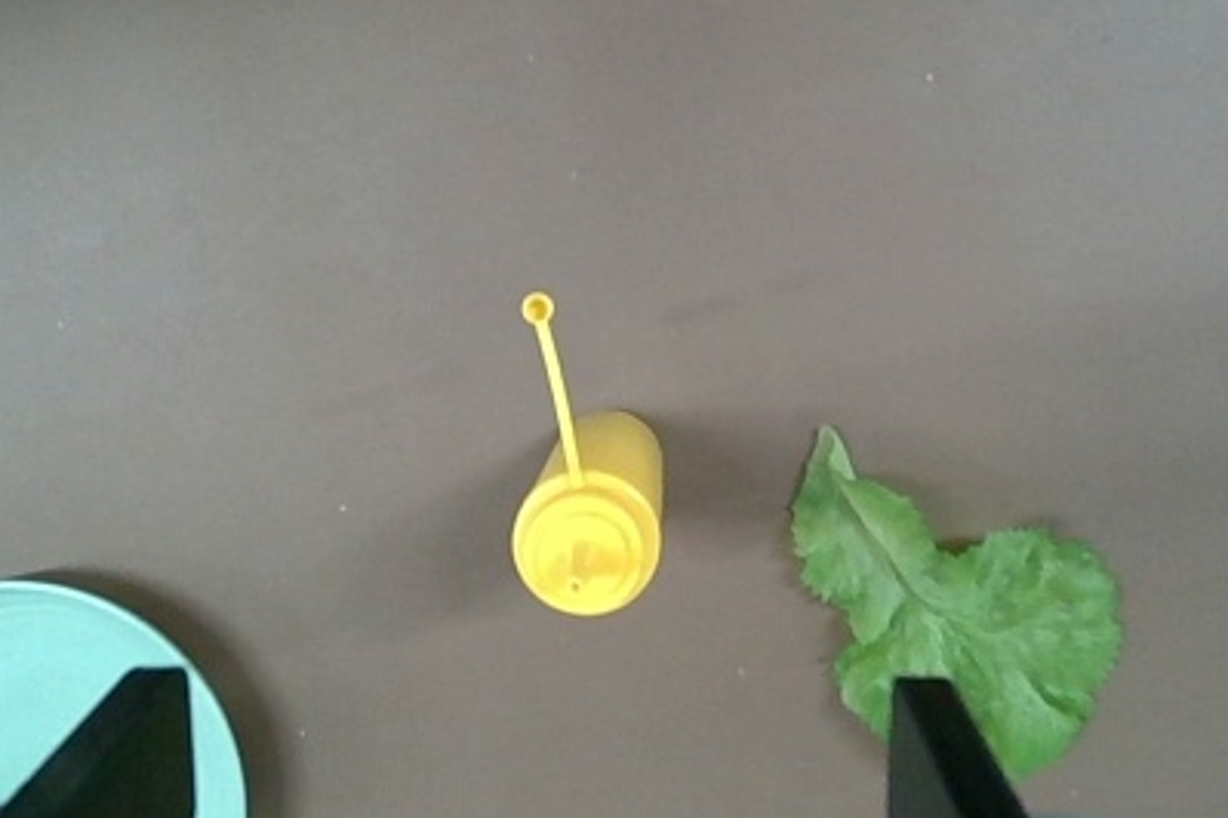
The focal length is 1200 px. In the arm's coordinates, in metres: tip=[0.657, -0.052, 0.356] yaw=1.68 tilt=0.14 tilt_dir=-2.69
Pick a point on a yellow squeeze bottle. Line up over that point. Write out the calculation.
Yellow squeeze bottle: pixel (592, 518)
Where the gripper would land: (633, 427)
Offset right in the image ≈ -0.009 m
Offset up in the image ≈ -0.015 m
Image right, in the arm's axes = (cos(yaw), sin(yaw)) = (cos(1.68), sin(1.68)) = (-0.109, 0.994)
Image up, in the arm's axes = (-sin(yaw), cos(yaw)) = (-0.994, -0.109)
Move = offset right × image right + offset up × image up = -0.009 × (-0.109, 0.994) + (-0.015) × (-0.994, -0.109) = (0.016, -0.007) m
New position = tip + move = (0.657, -0.052) + (0.016, -0.007) = (0.673, -0.059) m
Distance to move = √(0.016² + (-0.007)²) = 0.017 m
Lined up already (within 0.02 m)? 0.017 < 0.02, so yes
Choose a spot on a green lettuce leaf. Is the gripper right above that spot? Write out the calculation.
Green lettuce leaf: pixel (1007, 616)
Where the gripper would land: (633, 427)
Offset right in the image ≈ 0.157 m
Offset up in the image ≈ -0.086 m
Image right, in the arm's axes = (cos(yaw), sin(yaw)) = (cos(1.68), sin(1.68)) = (-0.109, 0.994)
Image up, in the arm's axes = (-sin(yaw), cos(yaw)) = (-0.994, -0.109)
Move = offset right × image right + offset up × image up = 0.157 × (-0.109, 0.994) + (-0.086) × (-0.994, -0.109) = (0.068, 0.165) m
New position = tip + move = (0.657, -0.052) + (0.068, 0.165) = (0.725, 0.113) m
Distance to move = √(0.068² + 0.165²) = 0.178 m
Lined up (within 0.02 m)? 0.178 ≥ 0.02, so no
